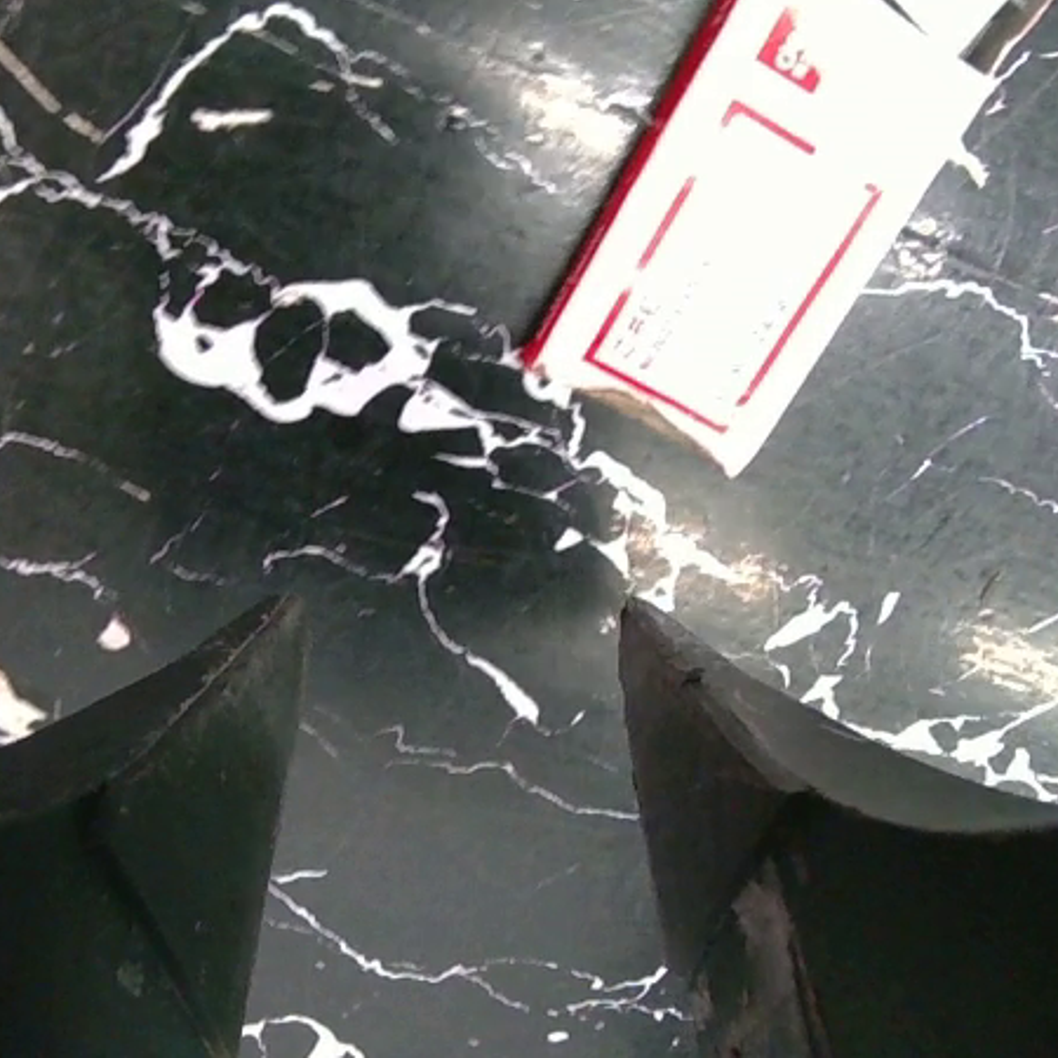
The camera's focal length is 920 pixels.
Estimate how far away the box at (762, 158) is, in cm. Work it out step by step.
Real size ≈ 4.0 cm
Endpoints: (658, 101), (896, 233)
Apparent size = sqrt((896 - 658)^2 + (233 - 101)^2) = 272 px
Distance = focal length * real size / apparent size = 920 * 4.0 / 272 = 13.5 cm
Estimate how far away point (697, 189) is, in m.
0.132
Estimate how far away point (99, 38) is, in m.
0.132
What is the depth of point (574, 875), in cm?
18.9
